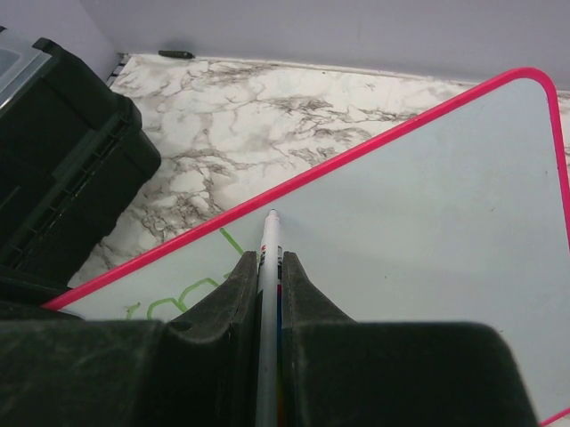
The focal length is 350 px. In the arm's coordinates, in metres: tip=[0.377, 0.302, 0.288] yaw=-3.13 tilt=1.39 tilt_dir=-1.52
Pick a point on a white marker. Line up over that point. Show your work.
White marker: at (265, 408)
Going straight down, the gripper lands at: (273, 261)
Error right in the image ≈ 0.009 m, after correcting for the viewing angle (in raw pixels, the point is left of the landing spot)
Error up in the image ≈ -0.056 m
Image right, in the arm's axes = (cos(yaw), sin(yaw)) = (cos(-3.13), sin(-3.13)) = (-1.000, -0.012)
Image up, in the arm's axes = (-sin(yaw), cos(yaw)) = (0.012, -1.000)
Move = error right × image right + error up × image up = 0.009 × (-1.000, -0.012) + (-0.056) × (0.012, -1.000) = (-0.010, 0.056) m
New position = tip + move = (0.377, 0.302) + (-0.010, 0.056) = (0.367, 0.358) m
Distance to move = √((-0.010)² + 0.056²) = 0.057 m
Already lined up (within 0.02 m)? 0.057 ≥ 0.02, so no
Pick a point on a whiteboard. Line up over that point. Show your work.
Whiteboard: at (436, 221)
Going straight down, the gripper lands at: (273, 261)
Error right in the image ≈ 0.087 m
Error up in the image ≈ 0.046 m
Image right, in the arm's axes = (cos(yaw), sin(yaw)) = (cos(-3.13), sin(-3.13)) = (-1.000, -0.012)
Image up, in the arm's axes = (-sin(yaw), cos(yaw)) = (0.012, -1.000)
Move = error right × image right + error up × image up = 0.087 × (-1.000, -0.012) + 0.046 × (0.012, -1.000) = (-0.086, -0.047) m
New position = tip + move = (0.377, 0.302) + (-0.086, -0.047) = (0.291, 0.255) m
Distance to move = √((-0.086)² + (-0.047)²) = 0.098 m
Already lined up (within 0.02 m)? 0.098 ≥ 0.02, so no
